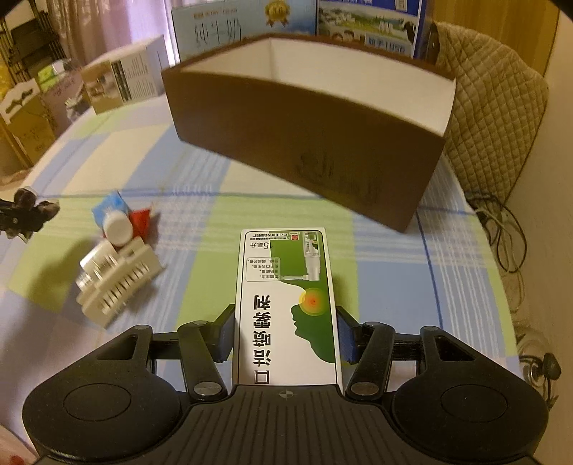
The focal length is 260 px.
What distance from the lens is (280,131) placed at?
0.25 m

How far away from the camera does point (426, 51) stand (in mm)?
395

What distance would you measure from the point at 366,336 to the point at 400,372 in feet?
0.34

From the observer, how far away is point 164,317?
0.21 m

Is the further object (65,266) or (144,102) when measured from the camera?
(144,102)

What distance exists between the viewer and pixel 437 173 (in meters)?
0.31

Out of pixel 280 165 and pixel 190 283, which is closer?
pixel 190 283

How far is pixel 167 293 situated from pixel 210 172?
0.17 metres

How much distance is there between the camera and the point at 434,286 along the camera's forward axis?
8.62 inches

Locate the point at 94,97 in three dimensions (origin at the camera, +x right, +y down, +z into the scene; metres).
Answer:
(-0.452, -0.355, 0.435)

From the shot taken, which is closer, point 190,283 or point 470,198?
point 190,283

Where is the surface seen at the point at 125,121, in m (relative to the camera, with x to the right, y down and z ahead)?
(-0.329, -0.258, 0.430)

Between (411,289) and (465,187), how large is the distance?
66.1cm

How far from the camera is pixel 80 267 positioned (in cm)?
23.8

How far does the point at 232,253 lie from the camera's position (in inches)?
9.68

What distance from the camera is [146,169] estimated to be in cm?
32.9

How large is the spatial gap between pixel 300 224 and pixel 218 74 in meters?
0.18

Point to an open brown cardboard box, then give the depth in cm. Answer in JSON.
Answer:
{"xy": [308, 143], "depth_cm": 23.9}
